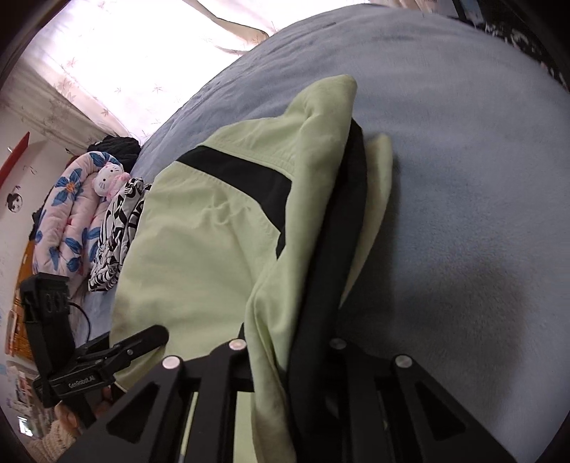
<question>Next: pixel (438, 175) or pixel (164, 227), which is closer to the camera?</question>
<answer>Pixel (438, 175)</answer>
<question>If I drew a straight line from pixel (250, 129) to pixel (114, 333), how long would it be?</question>
<answer>9.5 in</answer>
<question>How much distance separates the camera from pixel (353, 297)?</question>
<answer>4.4 in</answer>
<question>depth of pixel (114, 333) relative to pixel (321, 265), how much more</question>
<answer>2.6 in</answer>
<question>Tell me which of pixel (250, 129) and pixel (177, 367) is more distant from the lens.</question>
<answer>Pixel (250, 129)</answer>
